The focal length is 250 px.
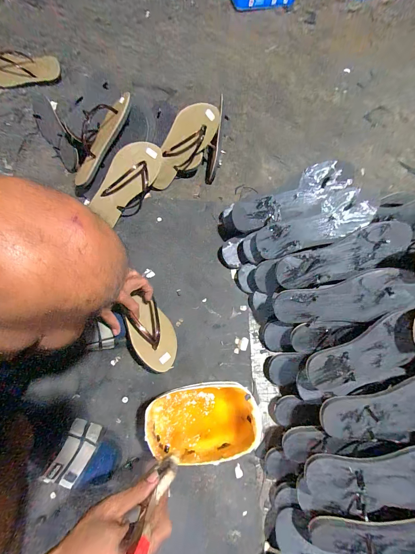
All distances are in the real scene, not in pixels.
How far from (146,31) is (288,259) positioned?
106.5 cm

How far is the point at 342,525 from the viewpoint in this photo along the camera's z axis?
363mm

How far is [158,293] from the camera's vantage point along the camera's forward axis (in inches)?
22.88

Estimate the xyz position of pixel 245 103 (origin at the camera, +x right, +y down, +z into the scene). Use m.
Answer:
(0.123, -0.565, 0.895)

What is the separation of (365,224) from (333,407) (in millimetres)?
346

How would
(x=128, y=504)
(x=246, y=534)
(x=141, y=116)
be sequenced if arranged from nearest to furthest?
(x=128, y=504), (x=246, y=534), (x=141, y=116)

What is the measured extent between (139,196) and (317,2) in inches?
41.79

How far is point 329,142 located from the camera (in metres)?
0.863

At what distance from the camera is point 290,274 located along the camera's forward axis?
1.700ft

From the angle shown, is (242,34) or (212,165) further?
(242,34)

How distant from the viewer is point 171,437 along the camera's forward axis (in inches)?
17.94

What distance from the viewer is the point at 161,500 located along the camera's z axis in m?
0.293

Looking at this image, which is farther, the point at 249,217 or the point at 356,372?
the point at 249,217

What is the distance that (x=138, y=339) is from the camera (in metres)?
0.496

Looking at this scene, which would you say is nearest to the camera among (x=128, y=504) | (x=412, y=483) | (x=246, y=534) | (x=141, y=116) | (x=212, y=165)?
(x=128, y=504)

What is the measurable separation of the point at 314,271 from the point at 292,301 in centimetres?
7.4

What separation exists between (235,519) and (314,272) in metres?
0.499

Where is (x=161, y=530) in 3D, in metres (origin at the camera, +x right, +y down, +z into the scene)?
(-0.057, 0.313, 0.275)

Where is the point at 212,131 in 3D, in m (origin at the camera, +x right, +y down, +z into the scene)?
(0.010, -0.358, 0.661)

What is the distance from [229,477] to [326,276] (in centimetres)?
43.9

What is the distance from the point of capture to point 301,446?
1.405 feet

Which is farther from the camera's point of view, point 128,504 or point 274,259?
point 274,259

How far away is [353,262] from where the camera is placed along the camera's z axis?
0.503 metres
